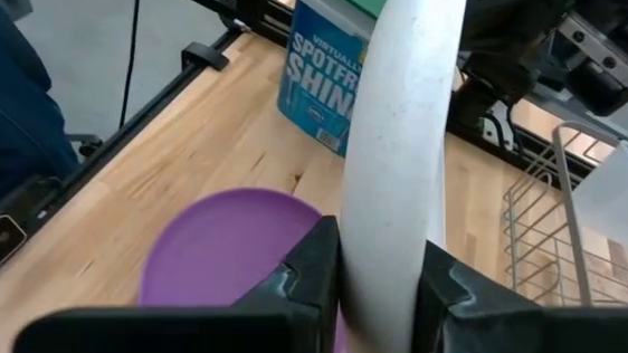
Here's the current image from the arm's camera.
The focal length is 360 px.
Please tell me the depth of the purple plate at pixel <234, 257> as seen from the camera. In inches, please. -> 14.1 in
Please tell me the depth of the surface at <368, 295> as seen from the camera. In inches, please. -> 3.0 in
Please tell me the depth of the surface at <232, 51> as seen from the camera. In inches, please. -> 21.0 in
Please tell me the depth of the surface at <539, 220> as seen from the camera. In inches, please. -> 19.0 in
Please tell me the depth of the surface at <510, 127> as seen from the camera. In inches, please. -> 22.5 in
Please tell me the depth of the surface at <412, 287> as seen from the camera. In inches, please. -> 2.8 in
